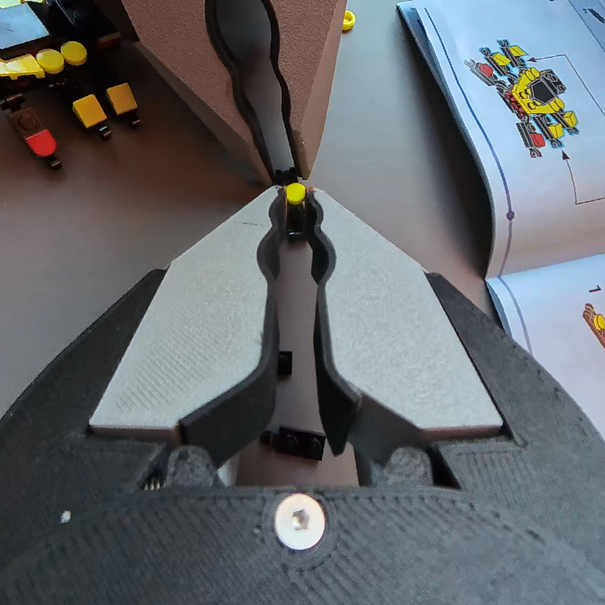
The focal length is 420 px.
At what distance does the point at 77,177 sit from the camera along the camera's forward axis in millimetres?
148

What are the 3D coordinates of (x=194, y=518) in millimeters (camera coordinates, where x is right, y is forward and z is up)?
(-13, 55, -24)

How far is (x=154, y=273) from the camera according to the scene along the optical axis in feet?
0.310

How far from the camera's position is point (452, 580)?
5.1 cm

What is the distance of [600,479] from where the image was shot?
0.064 m

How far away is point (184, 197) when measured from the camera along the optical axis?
0.502 ft

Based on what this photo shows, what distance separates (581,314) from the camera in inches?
6.49

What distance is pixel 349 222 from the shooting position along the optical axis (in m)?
0.112

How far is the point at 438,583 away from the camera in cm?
5.1

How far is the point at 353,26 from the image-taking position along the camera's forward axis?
0.165 m
